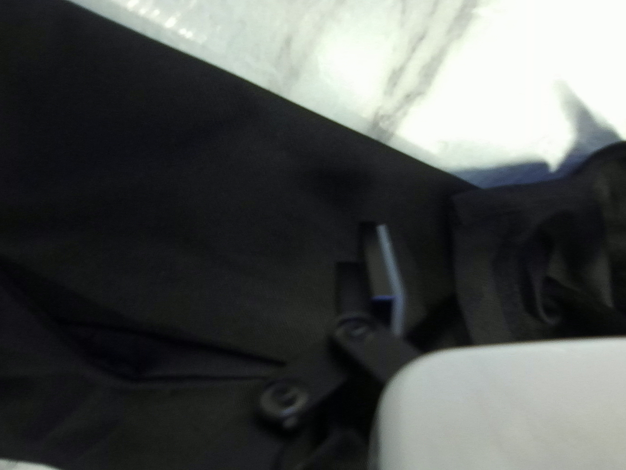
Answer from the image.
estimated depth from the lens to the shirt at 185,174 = 0.148 m
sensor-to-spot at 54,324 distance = 0.175 m
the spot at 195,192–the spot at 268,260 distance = 0.036 m
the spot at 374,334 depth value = 0.106 m
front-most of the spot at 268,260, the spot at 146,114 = The spot at 146,114
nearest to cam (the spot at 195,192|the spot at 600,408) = The spot at 600,408
